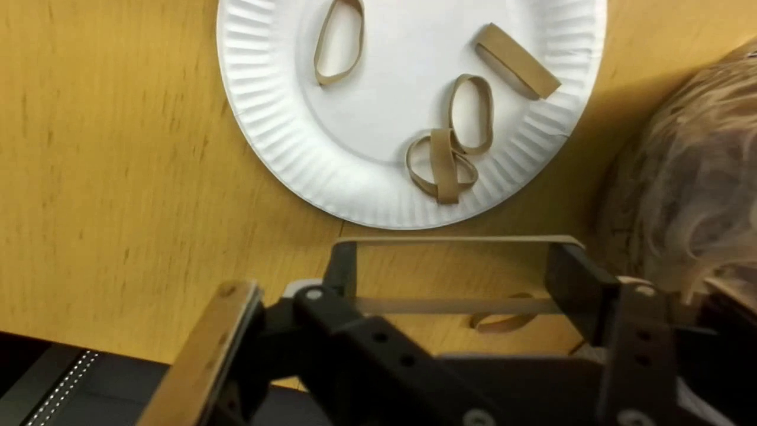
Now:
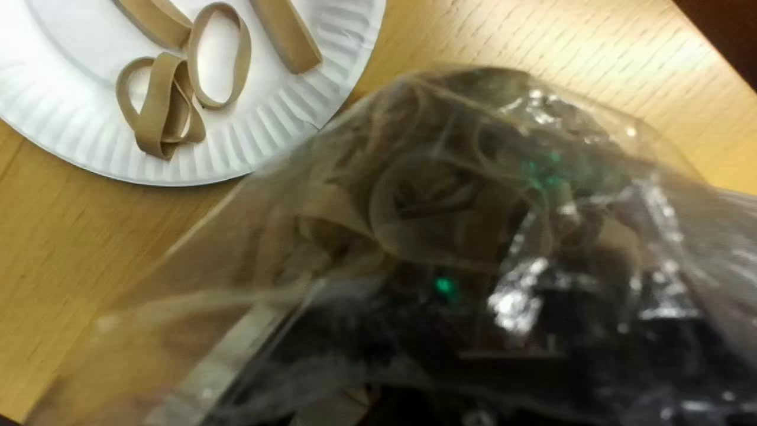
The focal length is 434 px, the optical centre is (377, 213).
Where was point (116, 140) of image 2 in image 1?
[413, 202]
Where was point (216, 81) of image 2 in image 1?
[469, 131]
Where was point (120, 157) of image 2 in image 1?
[421, 213]
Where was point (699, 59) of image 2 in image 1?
out of view
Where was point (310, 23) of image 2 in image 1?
[539, 56]
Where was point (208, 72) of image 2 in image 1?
[462, 127]
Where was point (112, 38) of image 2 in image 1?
[389, 131]
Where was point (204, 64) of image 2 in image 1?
[458, 122]
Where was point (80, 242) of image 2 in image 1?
[398, 277]
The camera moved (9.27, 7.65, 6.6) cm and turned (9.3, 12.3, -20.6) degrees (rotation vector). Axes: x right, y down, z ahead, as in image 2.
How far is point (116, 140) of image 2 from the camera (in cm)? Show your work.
Same point in image 1: (413, 202)
Lens distortion: small
Corrected for the turn = (413, 202) rotated by (-9.3, -12.3, 20.6) degrees = (310, 268)
Shift in x = 310 − 116 = 194 px
Pixels from centre = 310 − 377 = -67 px
Depth = (focal length × move right − pixels from centre × move ahead) / shift = (434 × 9.27 − (-67) × 6.6) / 194 = (4023.18 − (-442.2)) / 194 = 4465.38 / 194 = 23.0 cm
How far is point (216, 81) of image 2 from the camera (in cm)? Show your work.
Same point in image 1: (469, 131)
Lens distortion: small
Corrected for the turn = (469, 131) rotated by (-9.3, -12.3, 20.6) degrees = (385, 222)
Shift in x = 385 − 216 = 169 px
Pixels from centre = 385 − 377 = 8 px
Depth = (focal length × move right − pixels from centre × move ahead) / shift = (434 × 9.27 − 8 × 6.6) / 169 = (4023.18 − 52.8) / 169 = 3970.38 / 169 = 23.5 cm
